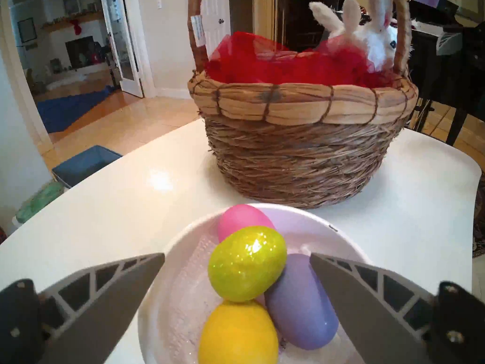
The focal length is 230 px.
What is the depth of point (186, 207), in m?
0.252
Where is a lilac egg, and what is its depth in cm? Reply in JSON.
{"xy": [301, 305], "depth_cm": 11.2}
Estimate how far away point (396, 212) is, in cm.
23.6
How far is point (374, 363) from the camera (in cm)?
6.4
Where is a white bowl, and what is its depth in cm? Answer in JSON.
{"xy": [163, 286], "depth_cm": 14.3}
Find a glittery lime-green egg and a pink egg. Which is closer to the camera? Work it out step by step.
Glittery lime-green egg: at (247, 263), depth ≈ 10.8 cm
Pink egg: at (240, 219), depth ≈ 14.9 cm
Compare the depths: 10.8 < 14.9
Closer to the camera: glittery lime-green egg
